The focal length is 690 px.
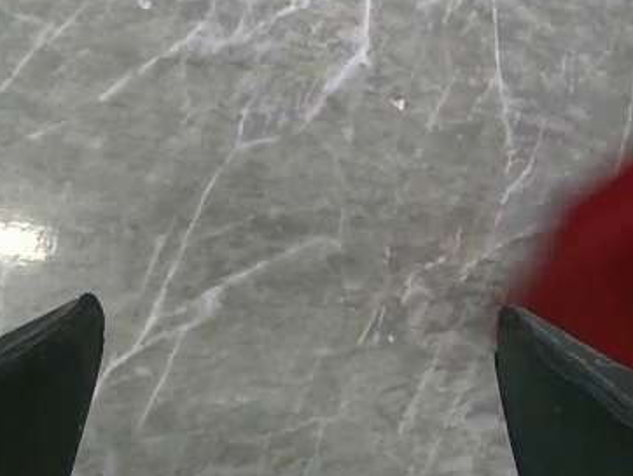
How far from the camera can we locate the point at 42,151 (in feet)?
1.234

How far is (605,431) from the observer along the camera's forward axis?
9.2 centimetres

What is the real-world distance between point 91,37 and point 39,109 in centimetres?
5.3

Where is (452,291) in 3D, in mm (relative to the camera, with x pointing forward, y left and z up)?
(467, -93, -36)

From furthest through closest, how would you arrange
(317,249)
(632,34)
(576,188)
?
(632,34), (576,188), (317,249)

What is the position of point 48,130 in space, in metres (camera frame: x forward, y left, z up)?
(0.379, 0.148, 0.059)

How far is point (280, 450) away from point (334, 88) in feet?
0.760

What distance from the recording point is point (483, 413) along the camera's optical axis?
18.28 inches

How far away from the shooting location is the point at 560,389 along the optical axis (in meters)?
0.110

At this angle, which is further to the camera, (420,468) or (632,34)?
(632,34)

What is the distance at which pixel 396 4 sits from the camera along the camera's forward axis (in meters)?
0.479

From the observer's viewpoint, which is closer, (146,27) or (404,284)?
(146,27)

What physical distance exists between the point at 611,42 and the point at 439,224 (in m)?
0.236

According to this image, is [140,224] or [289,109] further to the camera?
[289,109]

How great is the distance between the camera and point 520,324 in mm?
134

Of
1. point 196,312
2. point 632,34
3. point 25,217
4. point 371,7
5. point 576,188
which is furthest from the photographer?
point 632,34

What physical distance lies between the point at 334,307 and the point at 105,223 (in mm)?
147

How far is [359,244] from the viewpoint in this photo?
444 mm

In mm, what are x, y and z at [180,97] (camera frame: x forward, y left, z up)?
(410, 81, 84)

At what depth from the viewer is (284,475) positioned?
40.6cm

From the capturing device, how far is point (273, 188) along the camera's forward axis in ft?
1.399

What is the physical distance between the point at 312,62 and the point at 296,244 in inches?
4.75

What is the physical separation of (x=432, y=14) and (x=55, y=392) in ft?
1.417
